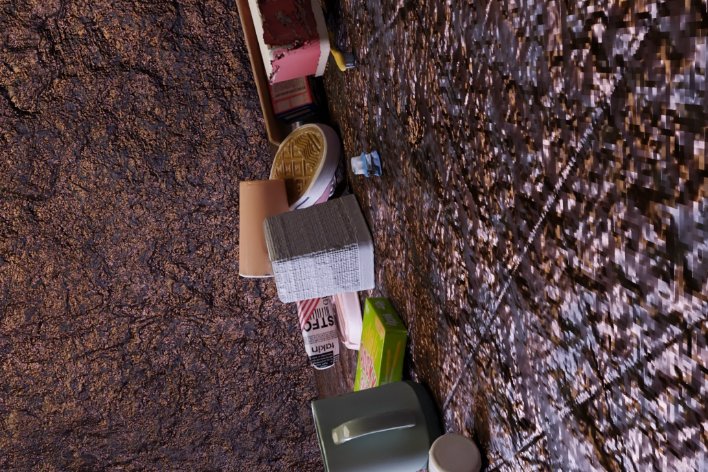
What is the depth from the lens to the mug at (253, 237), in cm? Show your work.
Edges: (264, 179), (263, 277)
Physical size across the view ≈ 12.8 cm
Size in pixels = √((264 - 263)² + (277 - 179)²) = 98 px
Focal length ≈ 630 px
Distance from the camera = focal length · physical size / size in pixels = 630 · 12.8 / 98 = 82.3 cm
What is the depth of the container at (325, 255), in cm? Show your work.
Edges: (271, 262), (371, 239)
Physical size across the view ≈ 12.2 cm
Size in pixels = √((371 - 271)² + (262 - 239)²) = 103 px
Distance from the camera = focal length · physical size / size in pixels = 630 · 12.2 / 103 = 74.6 cm
